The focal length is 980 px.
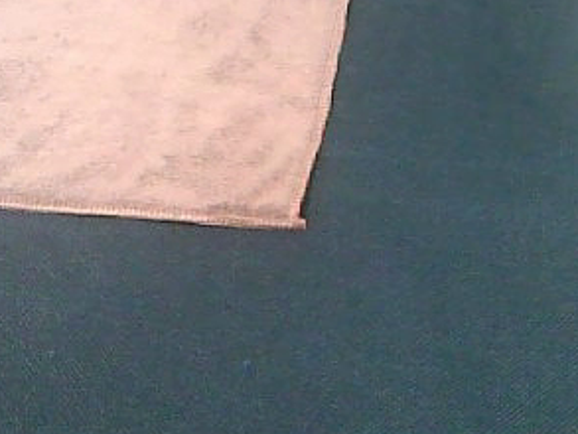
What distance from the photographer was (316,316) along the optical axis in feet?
1.374

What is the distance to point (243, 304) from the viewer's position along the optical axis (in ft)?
1.393

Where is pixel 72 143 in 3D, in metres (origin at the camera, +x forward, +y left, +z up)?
(0.492, 0.107, 0.036)

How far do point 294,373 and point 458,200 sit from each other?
0.118 m

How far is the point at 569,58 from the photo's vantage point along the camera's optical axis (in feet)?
1.678

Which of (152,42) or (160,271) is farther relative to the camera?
(152,42)

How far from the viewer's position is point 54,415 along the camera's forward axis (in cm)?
39.5

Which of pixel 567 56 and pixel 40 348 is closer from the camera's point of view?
pixel 40 348

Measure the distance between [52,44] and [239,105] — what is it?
0.372 ft

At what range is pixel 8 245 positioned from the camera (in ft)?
1.483

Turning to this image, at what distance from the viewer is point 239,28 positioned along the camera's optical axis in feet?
1.771

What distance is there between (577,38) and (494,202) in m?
0.124

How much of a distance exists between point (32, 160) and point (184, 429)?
169 mm

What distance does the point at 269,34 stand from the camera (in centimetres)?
53.5

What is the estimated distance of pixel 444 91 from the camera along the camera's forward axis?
50.2cm

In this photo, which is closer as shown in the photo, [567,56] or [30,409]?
[30,409]

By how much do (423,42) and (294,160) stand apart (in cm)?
10.6

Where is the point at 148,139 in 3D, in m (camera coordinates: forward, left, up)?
(0.491, 0.069, 0.038)

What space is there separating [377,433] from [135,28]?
27.4 centimetres

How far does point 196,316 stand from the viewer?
42.2cm

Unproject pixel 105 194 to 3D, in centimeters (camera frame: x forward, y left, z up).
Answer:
(47.0, 8.6, 1.1)
